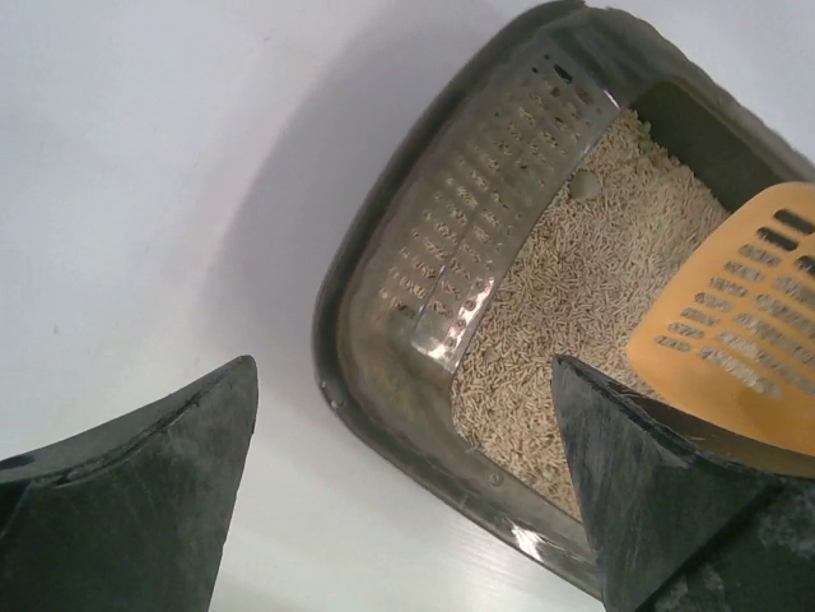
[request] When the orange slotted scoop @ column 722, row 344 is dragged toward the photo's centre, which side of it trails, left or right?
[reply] Right.
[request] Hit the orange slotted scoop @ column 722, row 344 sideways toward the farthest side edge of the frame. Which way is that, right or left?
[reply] Left.
